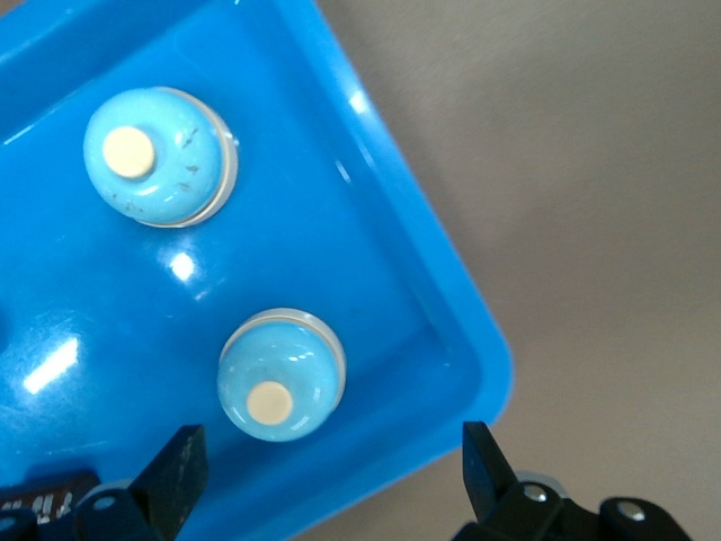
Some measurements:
How much up or down, in gripper terms, separates the jaws' aim from the tray @ 114,304?
a. down 3.5 cm
b. up 3.5 cm
Answer: b
How much approach distance remains between the fingertips and the tray @ 114,304?
a. 6.7 cm
b. 14.1 cm
c. 29.8 cm
d. 62.9 cm
Answer: a
Which way is the tray @ 114,304 from the fingertips, left or right, and how far?
a. left 11.8 cm
b. right 11.8 cm
Answer: a
